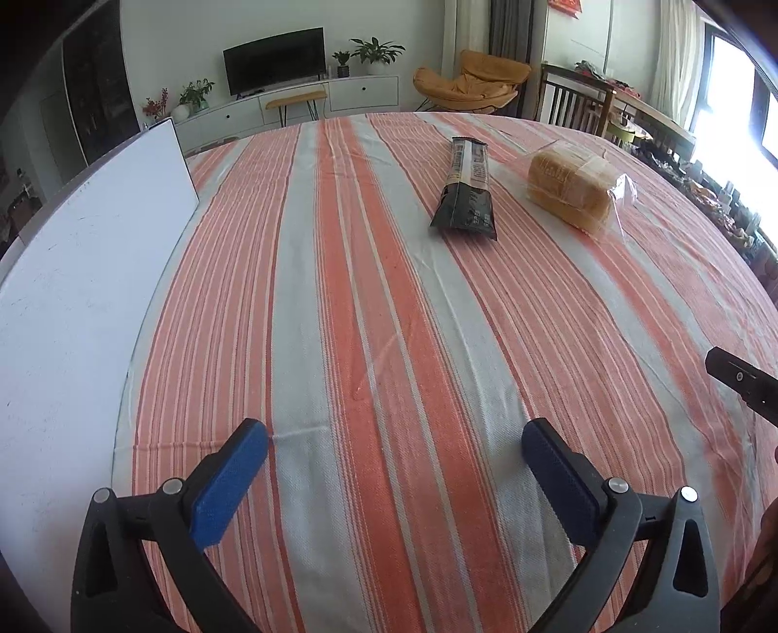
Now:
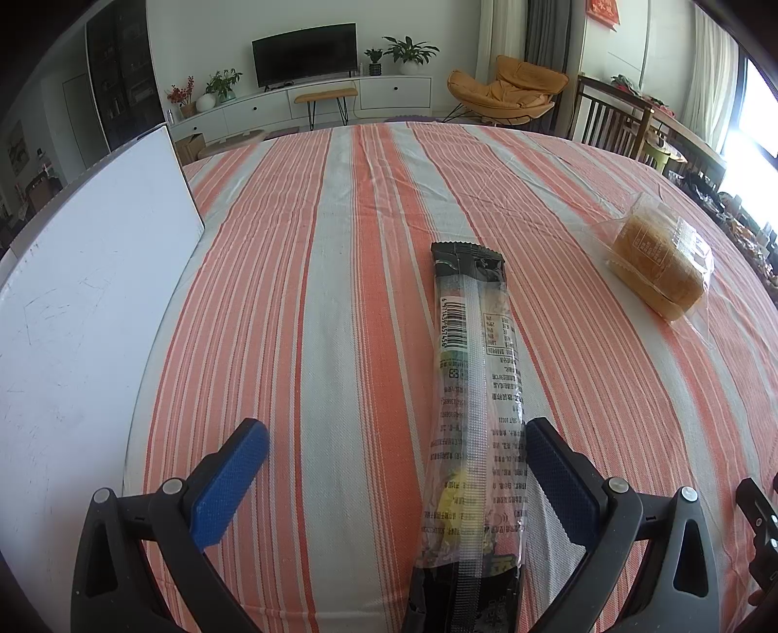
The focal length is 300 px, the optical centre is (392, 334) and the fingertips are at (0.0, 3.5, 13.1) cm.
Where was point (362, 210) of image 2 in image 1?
[323, 176]
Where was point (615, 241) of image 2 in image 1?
[529, 175]
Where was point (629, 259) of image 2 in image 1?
[540, 185]
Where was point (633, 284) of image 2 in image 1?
[549, 206]
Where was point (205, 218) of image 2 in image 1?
[199, 193]
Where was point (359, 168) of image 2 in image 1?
[323, 150]
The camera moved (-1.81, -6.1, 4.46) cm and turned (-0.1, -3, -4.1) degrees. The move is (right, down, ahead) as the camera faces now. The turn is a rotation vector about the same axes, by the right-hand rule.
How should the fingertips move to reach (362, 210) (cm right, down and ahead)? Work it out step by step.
Same point in image 1: (323, 176)
Lens distortion: too large to triangulate
Depth ≈ 20.5 cm
Right of the camera ≈ -2.2 cm
Down from the camera ≈ -9.1 cm
Offset = (right, down, depth) − fingertips = (-2.2, -9.1, 20.5) − (0.0, 3.5, 13.1) = (-2.2, -12.6, 7.4) cm
Would the fingertips close on that exact spot? no
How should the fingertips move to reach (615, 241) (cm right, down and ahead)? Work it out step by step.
Same point in image 1: (529, 175)
Lens distortion: too large to triangulate
Depth ≈ 15.4 cm
Right of the camera ≈ 15.1 cm
Down from the camera ≈ -6.3 cm
Offset = (right, down, depth) − fingertips = (15.1, -6.3, 15.4) − (0.0, 3.5, 13.1) = (15.1, -9.8, 2.3) cm
Would the fingertips close on that exact spot? no
